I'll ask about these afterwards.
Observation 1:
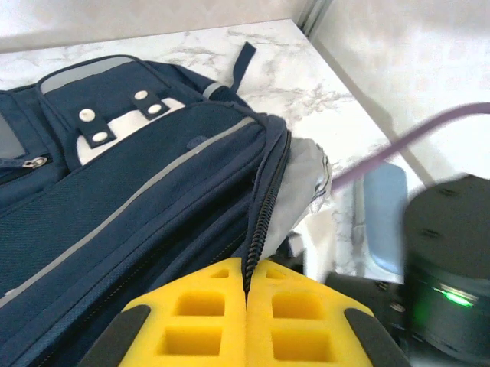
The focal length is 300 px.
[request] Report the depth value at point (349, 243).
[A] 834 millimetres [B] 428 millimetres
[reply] B
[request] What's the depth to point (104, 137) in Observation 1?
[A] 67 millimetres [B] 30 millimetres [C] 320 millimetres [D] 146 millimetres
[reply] C
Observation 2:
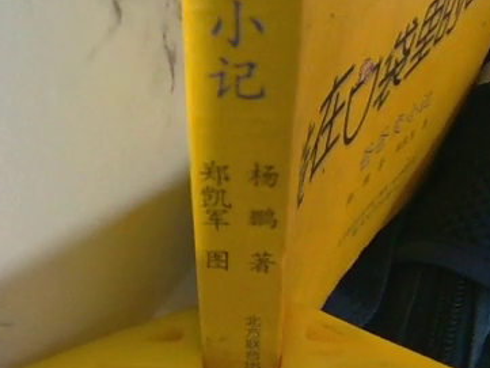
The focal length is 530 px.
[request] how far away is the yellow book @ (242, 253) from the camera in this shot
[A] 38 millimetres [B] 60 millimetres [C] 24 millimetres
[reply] B
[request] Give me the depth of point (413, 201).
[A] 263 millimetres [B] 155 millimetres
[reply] B
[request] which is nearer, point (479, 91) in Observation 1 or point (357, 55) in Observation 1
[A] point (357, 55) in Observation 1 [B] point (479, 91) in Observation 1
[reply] B
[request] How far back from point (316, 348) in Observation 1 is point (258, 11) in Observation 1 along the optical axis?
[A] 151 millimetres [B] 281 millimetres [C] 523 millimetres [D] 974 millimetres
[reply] C
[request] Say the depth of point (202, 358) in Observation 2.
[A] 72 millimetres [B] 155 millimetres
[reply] A
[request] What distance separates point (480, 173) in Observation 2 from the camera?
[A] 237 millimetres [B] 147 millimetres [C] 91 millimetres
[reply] B
